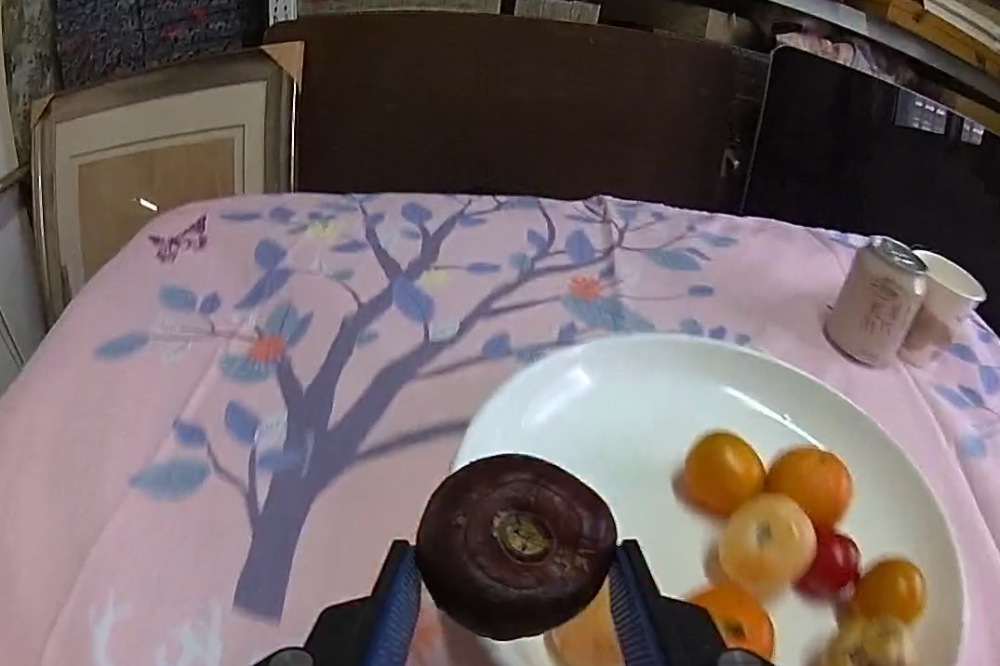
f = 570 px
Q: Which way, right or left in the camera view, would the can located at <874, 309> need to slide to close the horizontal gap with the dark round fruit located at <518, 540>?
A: left
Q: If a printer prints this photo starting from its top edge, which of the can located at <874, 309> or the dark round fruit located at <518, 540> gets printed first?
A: the can
